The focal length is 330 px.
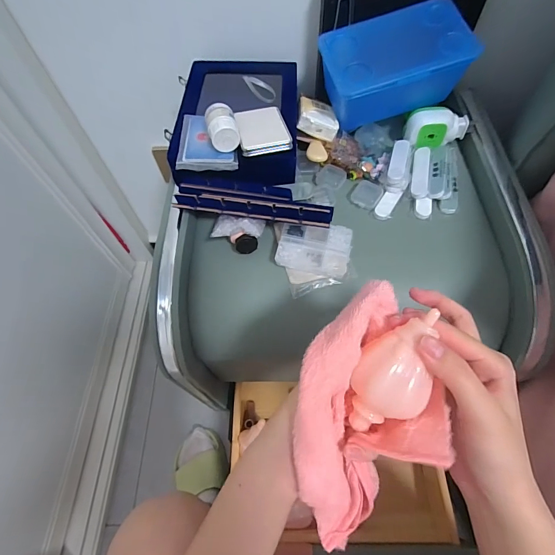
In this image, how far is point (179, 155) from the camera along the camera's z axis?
375 mm

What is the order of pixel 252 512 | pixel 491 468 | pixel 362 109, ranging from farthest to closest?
pixel 362 109, pixel 252 512, pixel 491 468

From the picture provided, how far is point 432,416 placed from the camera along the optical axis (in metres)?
0.205

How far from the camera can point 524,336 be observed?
0.367 metres

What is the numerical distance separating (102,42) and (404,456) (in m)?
0.709

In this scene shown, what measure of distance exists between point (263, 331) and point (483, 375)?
0.249 metres

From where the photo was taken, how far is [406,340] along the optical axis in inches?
8.10

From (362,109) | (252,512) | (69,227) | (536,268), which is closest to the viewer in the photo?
(252,512)

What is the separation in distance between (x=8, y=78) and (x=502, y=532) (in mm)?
729

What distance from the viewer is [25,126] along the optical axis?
519 millimetres

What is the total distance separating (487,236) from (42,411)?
0.773 metres

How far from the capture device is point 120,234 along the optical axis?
0.802 metres

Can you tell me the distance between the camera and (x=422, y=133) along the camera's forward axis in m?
0.445

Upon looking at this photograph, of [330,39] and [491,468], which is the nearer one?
[491,468]

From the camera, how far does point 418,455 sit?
0.192 metres

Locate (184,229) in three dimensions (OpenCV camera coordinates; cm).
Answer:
(-11.2, -5.9, 40.3)

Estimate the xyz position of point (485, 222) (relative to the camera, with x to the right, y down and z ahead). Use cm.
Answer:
(25.8, -6.9, 41.2)

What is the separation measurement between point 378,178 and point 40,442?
727 mm

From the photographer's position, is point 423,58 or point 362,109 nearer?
point 423,58

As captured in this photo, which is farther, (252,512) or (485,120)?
(485,120)

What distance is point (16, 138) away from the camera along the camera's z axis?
0.512m

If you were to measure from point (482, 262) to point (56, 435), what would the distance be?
77.7 centimetres

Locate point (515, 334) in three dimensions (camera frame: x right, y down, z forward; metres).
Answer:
(0.269, 0.065, 0.376)
